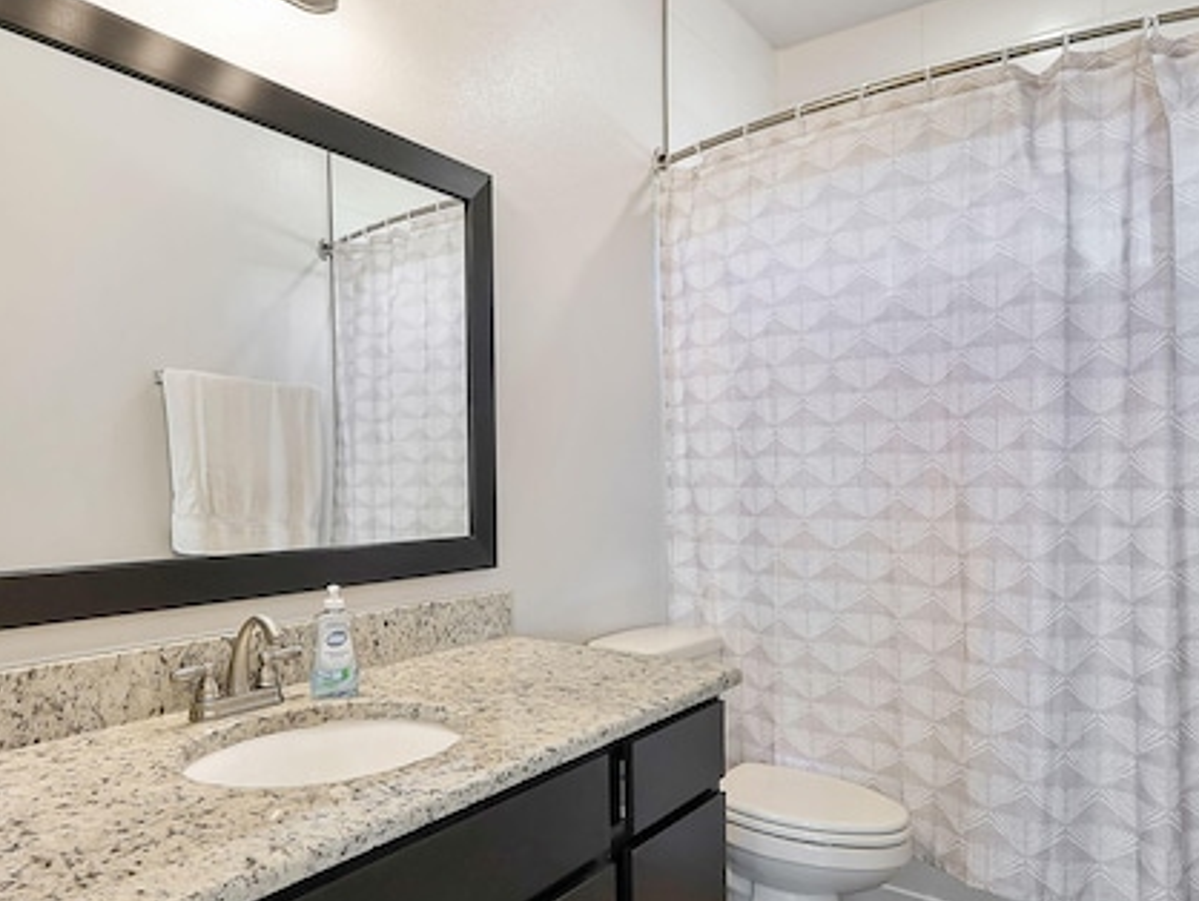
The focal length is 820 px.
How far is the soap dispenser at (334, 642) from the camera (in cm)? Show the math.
Edges: (335, 584), (334, 699)
Real size ≈ 18.2 cm
Size in the image = √((335 - 334)² + (699 - 584)²) = 115 px
Depth = focal length · real size / size in the image = 820 · 18.2 / 115 = 129.8 cm
